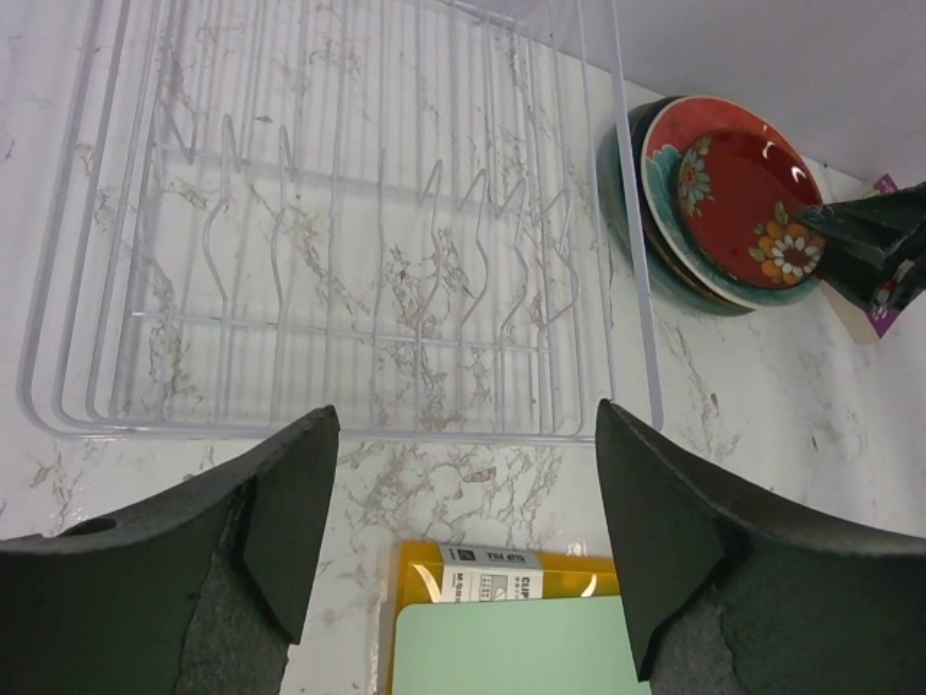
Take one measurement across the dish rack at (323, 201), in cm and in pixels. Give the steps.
Real size ≈ 39.7 cm
Edge pixels: (49, 221), (601, 221)
Size in pixels = 601 − 49 = 552 px
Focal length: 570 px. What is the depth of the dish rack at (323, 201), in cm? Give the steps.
Distance = focal length × real size ÷ size in pixels = 570 × 39.7 ÷ 552 = 41.0 cm
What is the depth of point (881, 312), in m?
0.600
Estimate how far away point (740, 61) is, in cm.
53.8
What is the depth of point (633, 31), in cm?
51.5
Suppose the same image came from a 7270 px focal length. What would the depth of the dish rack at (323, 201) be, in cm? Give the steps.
Distance = focal length × real size ÷ size in pixels = 7270 × 39.7 ÷ 552 = 522.9 cm
